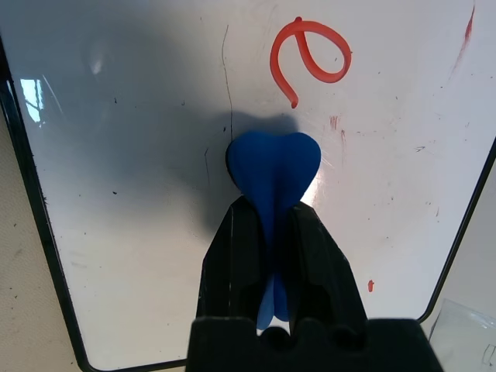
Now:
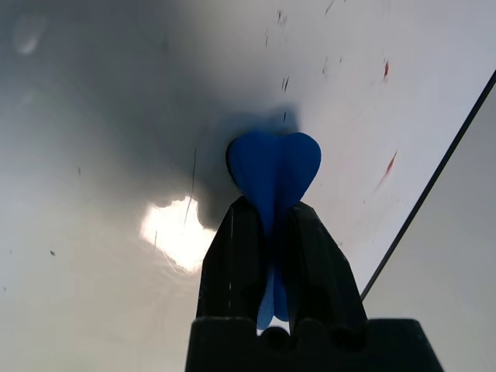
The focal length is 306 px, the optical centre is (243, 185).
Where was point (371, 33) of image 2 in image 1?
out of view
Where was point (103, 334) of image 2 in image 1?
[180, 275]
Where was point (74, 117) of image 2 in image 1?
[103, 56]
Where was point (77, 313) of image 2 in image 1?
[152, 255]
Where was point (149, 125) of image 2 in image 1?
[171, 50]
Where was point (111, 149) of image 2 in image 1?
[143, 82]
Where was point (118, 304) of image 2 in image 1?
[187, 243]
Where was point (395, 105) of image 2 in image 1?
out of view
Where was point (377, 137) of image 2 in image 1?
[426, 13]
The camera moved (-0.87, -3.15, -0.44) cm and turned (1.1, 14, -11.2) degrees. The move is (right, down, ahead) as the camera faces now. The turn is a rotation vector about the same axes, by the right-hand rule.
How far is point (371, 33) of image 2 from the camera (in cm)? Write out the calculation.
In image 1: out of view, so can't triangulate
Depth ~ 11.8 cm
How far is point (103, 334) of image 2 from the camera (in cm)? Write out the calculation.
In image 1: (180, 275)
Lens distortion: small
Corrected for the turn = (180, 275) rotated by (-1.1, -14, 11.2) degrees = (77, 267)
Shift in y = 267 - 334 = -67 px
Pixels from centre = 267 - 185 = 82 px
Depth = (focal length * move down - pixels from centre * move ahead) / shift = (306 * (-3.15) - 82 * (-0.44)) / (-67) = (-963.9 - (-36.08)) / (-67) = -927.82 / (-67) = 13.8 cm
